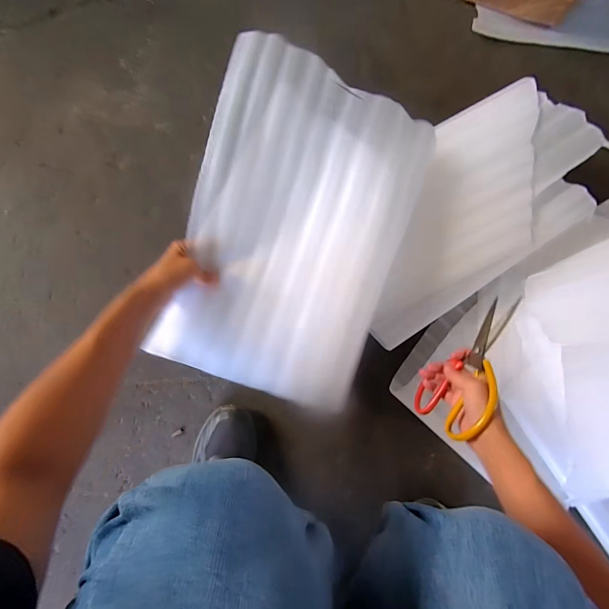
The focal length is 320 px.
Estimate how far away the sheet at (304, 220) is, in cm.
39.6
